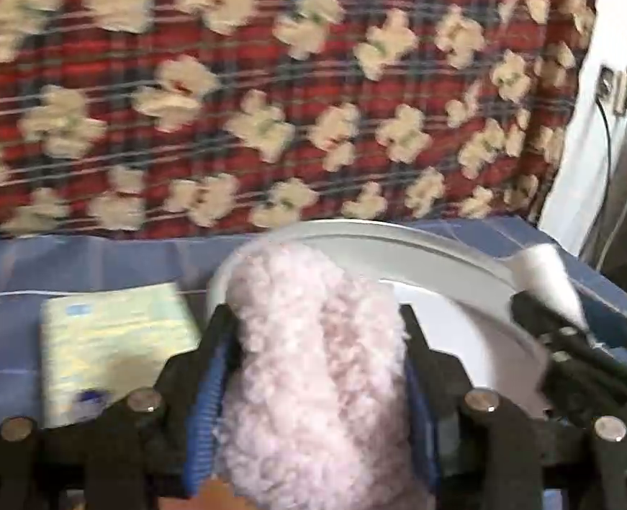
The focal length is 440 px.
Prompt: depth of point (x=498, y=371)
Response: around 33.4cm

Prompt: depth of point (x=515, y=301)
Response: around 22.2cm

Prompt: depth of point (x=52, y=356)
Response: around 20.9cm

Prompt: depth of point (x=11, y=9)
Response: around 25.5cm

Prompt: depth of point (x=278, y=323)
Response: around 10.4cm

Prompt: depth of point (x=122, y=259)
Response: around 39.4cm

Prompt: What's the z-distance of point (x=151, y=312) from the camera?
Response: around 25.9cm

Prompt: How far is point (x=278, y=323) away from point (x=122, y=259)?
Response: around 33.8cm

